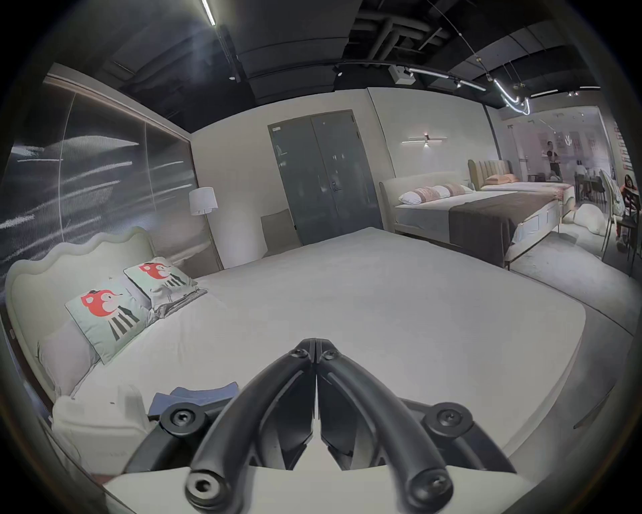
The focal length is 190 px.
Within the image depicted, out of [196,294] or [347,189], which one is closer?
[196,294]

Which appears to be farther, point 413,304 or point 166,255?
point 166,255

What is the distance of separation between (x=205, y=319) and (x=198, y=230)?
7.702 feet

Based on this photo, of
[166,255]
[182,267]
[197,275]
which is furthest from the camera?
[197,275]

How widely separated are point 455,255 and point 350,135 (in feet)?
9.610

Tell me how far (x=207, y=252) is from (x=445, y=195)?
3754 millimetres

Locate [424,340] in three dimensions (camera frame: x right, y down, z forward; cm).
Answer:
(19.4, 15.3, 30.2)

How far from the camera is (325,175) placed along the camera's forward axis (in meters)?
2.840

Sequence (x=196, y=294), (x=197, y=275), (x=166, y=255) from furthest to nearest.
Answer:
(x=197, y=275)
(x=166, y=255)
(x=196, y=294)

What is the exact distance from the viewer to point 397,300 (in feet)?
1.498

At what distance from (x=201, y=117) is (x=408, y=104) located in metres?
3.834

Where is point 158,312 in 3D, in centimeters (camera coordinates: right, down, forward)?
(-83.6, 27.9, 71.9)

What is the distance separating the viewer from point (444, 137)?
9.212 feet

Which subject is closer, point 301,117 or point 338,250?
point 338,250

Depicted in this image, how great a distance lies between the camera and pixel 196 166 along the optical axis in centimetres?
252.1

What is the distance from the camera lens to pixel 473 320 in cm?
29.2

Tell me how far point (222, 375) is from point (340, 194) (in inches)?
116.61

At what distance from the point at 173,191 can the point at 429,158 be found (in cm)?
421.6

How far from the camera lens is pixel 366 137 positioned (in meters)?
2.741

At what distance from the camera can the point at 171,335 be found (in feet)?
1.754

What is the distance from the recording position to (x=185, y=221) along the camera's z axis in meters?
2.116

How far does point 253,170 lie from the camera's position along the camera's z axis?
2681mm

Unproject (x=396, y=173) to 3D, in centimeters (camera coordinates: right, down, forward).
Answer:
(130.7, -145.8, 292.1)
